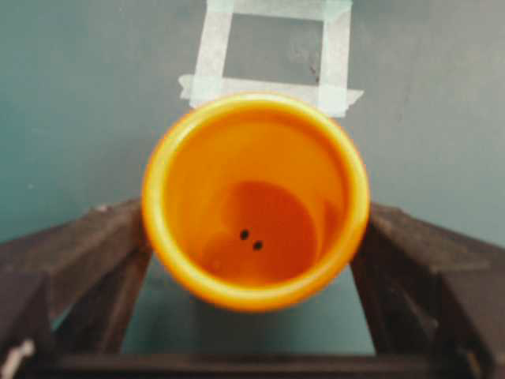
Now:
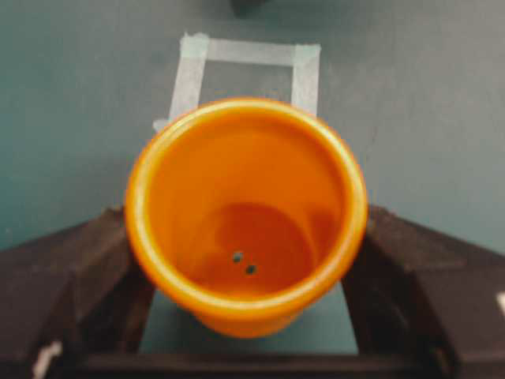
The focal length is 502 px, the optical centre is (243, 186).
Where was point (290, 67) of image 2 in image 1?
[321, 22]
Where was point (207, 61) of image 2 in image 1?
[234, 15]
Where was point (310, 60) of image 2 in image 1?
[341, 15]
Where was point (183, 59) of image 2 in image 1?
[209, 13]
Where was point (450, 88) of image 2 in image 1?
[487, 46]
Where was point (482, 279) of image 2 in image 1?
on the gripper
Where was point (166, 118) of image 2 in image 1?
[193, 73]
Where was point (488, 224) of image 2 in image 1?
out of view
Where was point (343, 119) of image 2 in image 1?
[375, 77]
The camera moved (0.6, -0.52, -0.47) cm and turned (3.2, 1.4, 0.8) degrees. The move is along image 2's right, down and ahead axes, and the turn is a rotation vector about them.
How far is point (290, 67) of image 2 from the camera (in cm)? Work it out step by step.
In image 1: (321, 22)
Lens distortion: small
Without the rotation = (321, 22) rotated by (-3.2, -1.4, -0.8) degrees = (305, 52)
Disparity in x = 305 − 290 = 15 px
Pixels from centre = 305 − 243 = 62 px
Depth = (focal length × move right − pixels from centre × move ahead) / disparity = (502 × 0.6 − 62 × (-0.47)) / 15 = (301.2 − (-29.14)) / 15 = 330.34 / 15 = 22.0 cm
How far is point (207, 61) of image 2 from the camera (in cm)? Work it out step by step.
In image 1: (234, 15)
Lens distortion: small
Without the rotation = (234, 15) rotated by (-3.2, -1.4, -0.8) degrees = (220, 46)
Disparity in y = 46 − 61 = -15 px
Pixels from centre = 46 − 186 = -140 px
Depth = (focal length × move down − pixels from centre × move ahead) / disparity = (502 × (-0.52) − (-140) × (-0.47)) / (-15) = (-261.04 − 65.8) / (-15) = -326.84 / (-15) = 21.8 cm
